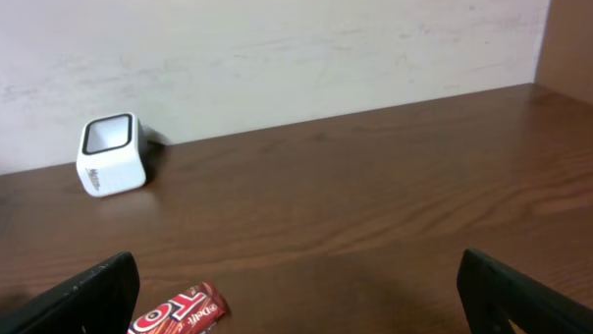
How much distance separates the camera from the spot at pixel (281, 50)?
537mm
How much distance separates the camera from the spot at pixel (23, 124)?
546mm
Using depth, how far is the spot at pixel (499, 31) from the spot at pixel (281, 50)?
395mm
The spot at pixel (530, 62): more than 800mm from the lens or not?
no
Is the spot at pixel (205, 47) more than 900mm from where the picture was taken?
no
Report the depth value at the spot at pixel (462, 135).
492mm
Has the spot at pixel (295, 50) got more than 240mm of space between it and the camera?
yes
need distance the spot at pixel (205, 47) to the spot at pixel (530, 62)
605mm
